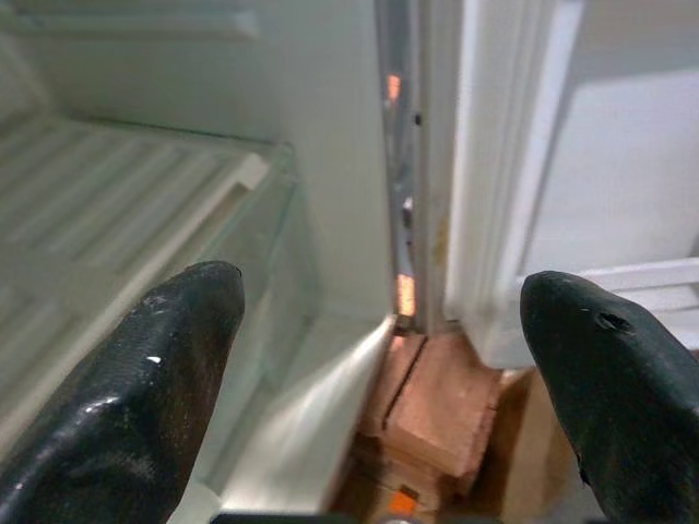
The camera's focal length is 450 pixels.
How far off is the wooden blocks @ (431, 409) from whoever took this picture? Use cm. 49.5 cm
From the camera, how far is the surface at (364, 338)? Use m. 0.495 m
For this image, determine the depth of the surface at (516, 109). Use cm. 24.2 cm
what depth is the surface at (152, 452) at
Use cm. 6.3 cm
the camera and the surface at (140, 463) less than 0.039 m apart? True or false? False
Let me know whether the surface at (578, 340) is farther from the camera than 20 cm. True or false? False
